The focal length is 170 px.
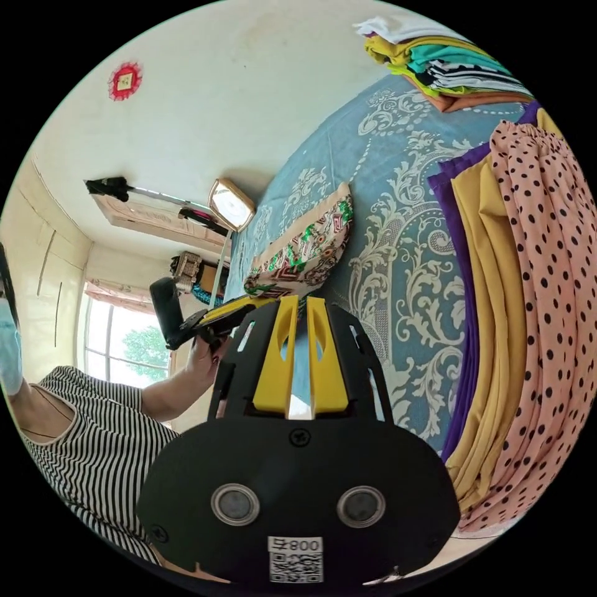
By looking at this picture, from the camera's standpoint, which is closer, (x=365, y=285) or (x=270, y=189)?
(x=365, y=285)

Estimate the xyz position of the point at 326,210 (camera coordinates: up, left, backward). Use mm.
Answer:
(292, -81, -499)

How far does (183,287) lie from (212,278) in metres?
0.675

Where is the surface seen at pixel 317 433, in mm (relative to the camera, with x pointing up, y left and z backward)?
(-42, -5, -47)

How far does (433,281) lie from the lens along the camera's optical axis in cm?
22.4

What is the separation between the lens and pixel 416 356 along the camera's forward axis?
0.725ft

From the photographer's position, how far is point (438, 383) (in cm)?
18.2

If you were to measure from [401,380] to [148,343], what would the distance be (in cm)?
546.8

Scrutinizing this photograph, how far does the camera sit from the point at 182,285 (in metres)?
3.113

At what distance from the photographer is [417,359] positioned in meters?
0.219

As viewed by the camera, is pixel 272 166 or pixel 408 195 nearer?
pixel 408 195

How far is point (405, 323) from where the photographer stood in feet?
0.823

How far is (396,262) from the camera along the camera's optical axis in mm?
289

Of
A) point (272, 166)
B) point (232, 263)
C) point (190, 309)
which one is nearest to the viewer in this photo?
point (272, 166)

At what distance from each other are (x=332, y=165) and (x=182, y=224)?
8.952 ft

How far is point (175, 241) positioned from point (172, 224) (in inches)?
21.67

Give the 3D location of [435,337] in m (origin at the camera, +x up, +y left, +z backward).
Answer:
(-0.049, -0.194, -0.204)

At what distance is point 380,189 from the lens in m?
0.343

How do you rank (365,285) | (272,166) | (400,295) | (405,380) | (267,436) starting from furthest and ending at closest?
(272,166) → (365,285) → (400,295) → (405,380) → (267,436)

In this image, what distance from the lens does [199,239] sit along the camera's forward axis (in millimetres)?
2859

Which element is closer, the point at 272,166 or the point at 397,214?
the point at 397,214

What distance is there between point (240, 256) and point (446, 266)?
5.159 feet

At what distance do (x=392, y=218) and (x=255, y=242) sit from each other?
1078 mm
